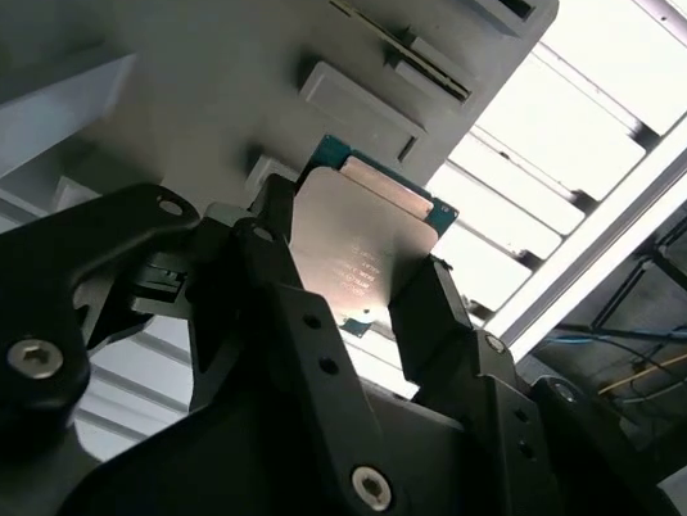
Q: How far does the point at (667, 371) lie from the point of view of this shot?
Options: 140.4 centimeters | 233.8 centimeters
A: 140.4 centimeters
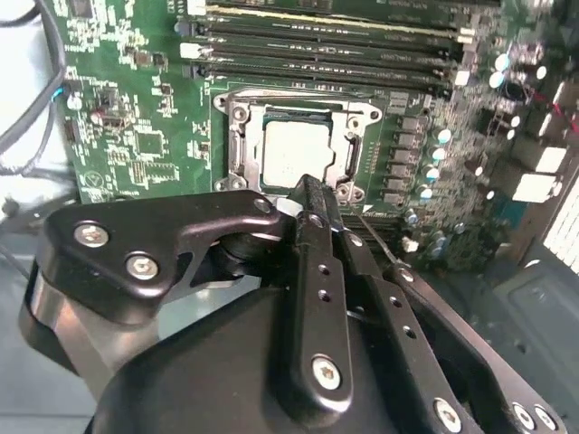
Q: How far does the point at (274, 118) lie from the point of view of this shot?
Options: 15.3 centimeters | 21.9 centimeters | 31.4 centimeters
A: 21.9 centimeters
